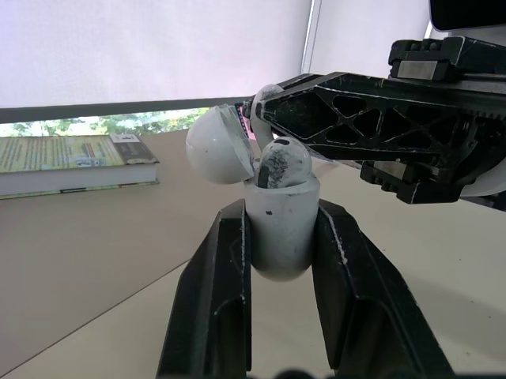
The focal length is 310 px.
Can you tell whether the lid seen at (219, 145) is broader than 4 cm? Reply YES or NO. NO
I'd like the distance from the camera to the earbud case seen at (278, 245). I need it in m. Depth: 0.080 m.
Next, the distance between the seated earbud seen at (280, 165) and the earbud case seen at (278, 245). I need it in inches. About 0.8 in.
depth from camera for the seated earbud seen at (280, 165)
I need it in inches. Roughly 3.1 in from the viewpoint.
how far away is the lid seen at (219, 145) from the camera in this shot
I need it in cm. It's about 7.7 cm away.
